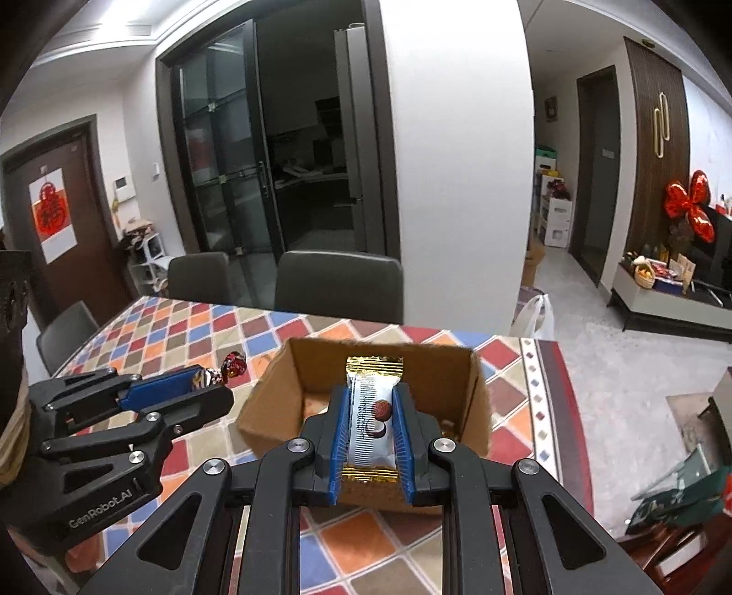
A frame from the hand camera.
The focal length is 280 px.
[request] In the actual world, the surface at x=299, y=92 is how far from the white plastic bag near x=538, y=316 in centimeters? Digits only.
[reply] 355.3
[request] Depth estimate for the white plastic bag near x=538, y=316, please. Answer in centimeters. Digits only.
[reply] 130.8
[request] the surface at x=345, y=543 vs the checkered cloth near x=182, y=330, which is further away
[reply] checkered cloth near x=182, y=330
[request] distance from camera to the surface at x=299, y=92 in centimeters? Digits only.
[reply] 262.3
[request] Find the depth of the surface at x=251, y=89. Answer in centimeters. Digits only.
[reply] 106.2
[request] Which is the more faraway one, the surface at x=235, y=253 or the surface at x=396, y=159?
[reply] surface at x=235, y=253
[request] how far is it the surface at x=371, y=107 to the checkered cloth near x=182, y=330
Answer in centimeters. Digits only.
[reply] 118.8
